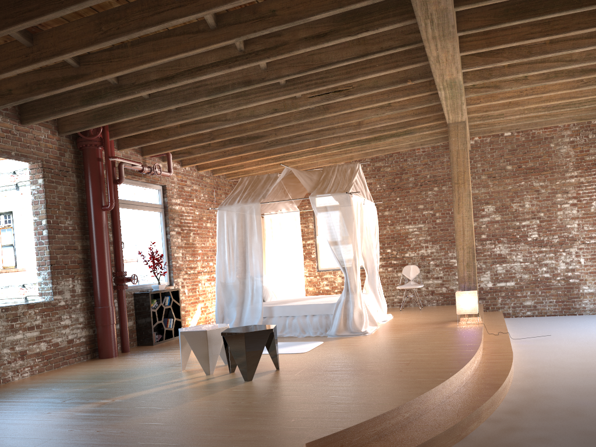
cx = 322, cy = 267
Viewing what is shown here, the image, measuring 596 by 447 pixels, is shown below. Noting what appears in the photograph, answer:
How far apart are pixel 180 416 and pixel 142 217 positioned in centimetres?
538

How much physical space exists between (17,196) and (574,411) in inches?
853

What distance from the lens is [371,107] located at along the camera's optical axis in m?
8.00

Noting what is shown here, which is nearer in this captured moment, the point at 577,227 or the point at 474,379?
the point at 474,379

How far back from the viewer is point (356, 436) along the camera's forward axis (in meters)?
3.53

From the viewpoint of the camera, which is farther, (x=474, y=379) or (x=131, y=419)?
(x=474, y=379)

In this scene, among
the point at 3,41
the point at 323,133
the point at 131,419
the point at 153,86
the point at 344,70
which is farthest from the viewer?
the point at 323,133

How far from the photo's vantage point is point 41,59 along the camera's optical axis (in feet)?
15.6

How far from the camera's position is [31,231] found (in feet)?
65.7

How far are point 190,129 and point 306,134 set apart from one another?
215 cm

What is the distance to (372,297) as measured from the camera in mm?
9294

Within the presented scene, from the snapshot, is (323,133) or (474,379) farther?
(323,133)

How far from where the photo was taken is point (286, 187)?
9.14m

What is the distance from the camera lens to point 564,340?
7523mm

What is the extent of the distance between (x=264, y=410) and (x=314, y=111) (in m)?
5.02

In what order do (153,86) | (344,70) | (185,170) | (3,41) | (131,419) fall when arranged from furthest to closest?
(185,170), (344,70), (153,86), (3,41), (131,419)

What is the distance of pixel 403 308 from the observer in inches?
422

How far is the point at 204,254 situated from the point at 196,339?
4972mm

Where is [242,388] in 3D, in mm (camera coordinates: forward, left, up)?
(4816, 751, -1131)

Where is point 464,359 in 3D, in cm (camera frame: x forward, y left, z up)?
(535, -147, -95)

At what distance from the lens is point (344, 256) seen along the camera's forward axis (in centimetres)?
767

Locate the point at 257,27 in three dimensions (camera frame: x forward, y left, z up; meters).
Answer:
(4.73, 0.62, 2.22)

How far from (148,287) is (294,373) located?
435 cm
